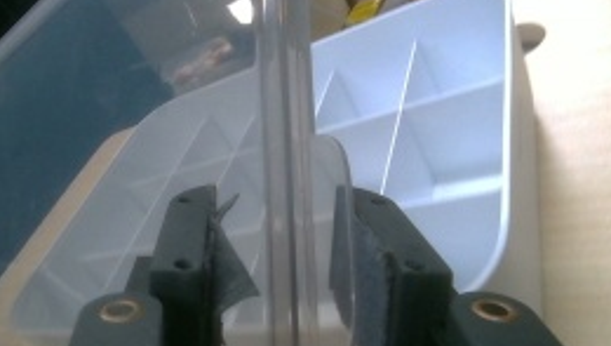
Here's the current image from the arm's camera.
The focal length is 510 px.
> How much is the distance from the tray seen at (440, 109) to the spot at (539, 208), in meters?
0.072 m
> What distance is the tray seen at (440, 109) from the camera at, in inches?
11.7 in
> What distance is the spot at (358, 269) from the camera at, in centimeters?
8.9 cm
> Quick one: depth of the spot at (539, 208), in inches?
11.1 in
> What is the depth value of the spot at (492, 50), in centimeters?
33.6 cm
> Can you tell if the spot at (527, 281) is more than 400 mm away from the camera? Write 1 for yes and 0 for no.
0
